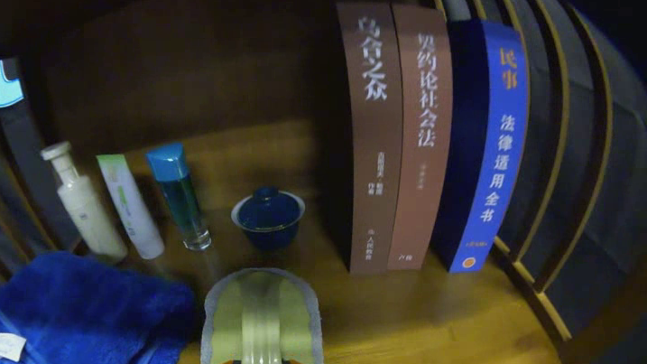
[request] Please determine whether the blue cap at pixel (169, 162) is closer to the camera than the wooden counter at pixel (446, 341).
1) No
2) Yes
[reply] 1)
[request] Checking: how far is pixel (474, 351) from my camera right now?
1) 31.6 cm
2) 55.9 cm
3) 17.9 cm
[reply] 3)
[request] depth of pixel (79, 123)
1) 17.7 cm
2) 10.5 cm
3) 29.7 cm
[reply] 3)
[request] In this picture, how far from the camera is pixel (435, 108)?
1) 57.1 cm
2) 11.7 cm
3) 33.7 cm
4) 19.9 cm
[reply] 4)
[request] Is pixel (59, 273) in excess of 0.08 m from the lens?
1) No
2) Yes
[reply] 2)
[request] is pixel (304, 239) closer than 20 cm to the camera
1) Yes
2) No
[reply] 2)
